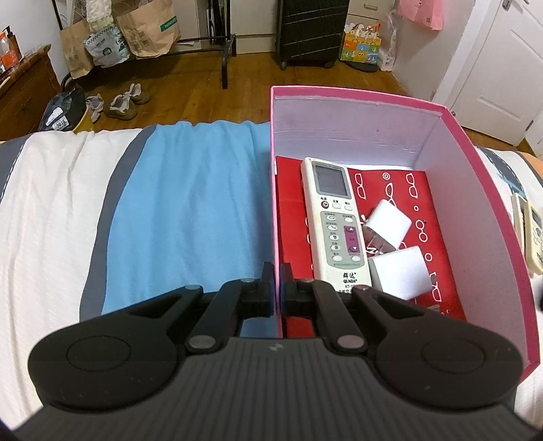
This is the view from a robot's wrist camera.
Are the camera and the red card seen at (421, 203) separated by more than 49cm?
Nope

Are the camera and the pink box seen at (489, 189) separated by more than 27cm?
Nope

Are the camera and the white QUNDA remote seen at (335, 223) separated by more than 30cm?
Nope

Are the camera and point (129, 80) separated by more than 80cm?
Yep

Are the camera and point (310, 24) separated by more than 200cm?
Nope

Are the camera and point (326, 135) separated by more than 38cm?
Nope

